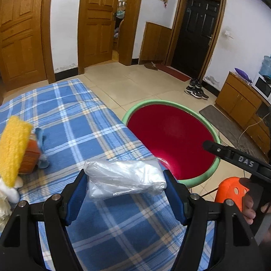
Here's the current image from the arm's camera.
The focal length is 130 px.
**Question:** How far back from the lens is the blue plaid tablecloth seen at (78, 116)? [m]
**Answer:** 0.239 m

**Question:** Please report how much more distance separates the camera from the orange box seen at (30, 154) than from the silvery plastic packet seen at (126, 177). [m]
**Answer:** 0.023 m

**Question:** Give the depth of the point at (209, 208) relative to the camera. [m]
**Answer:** 0.064 m

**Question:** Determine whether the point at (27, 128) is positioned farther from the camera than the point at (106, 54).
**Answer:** No

